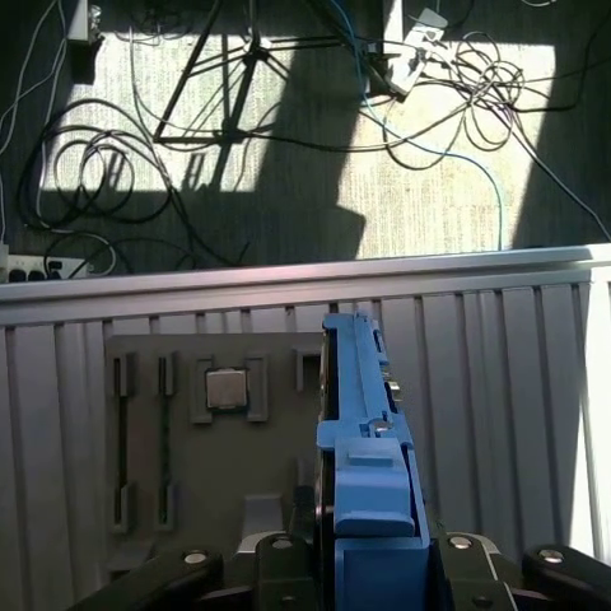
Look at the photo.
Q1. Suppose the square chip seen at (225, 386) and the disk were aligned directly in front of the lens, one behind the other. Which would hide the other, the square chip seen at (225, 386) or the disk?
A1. the disk

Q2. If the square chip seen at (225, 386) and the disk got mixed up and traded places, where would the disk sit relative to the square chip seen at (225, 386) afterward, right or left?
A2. left

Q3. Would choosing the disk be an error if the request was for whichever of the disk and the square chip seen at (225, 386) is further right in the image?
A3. no

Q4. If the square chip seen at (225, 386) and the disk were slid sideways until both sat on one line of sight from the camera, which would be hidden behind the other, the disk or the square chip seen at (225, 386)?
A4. the square chip

